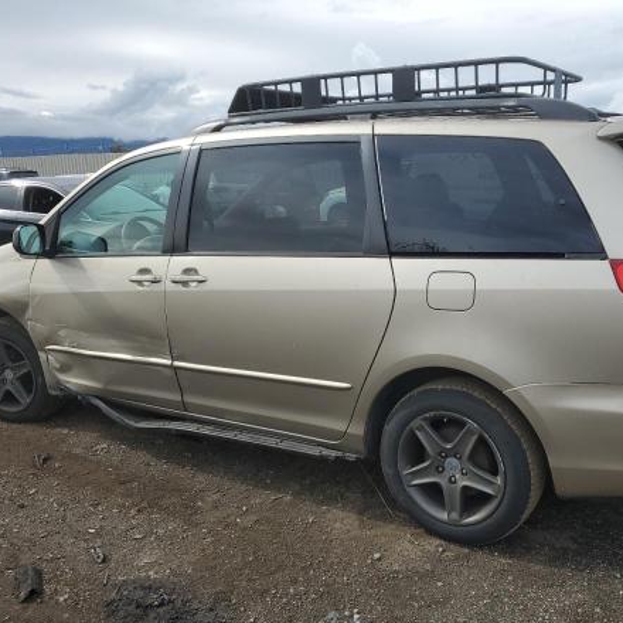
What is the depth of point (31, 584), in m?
2.996
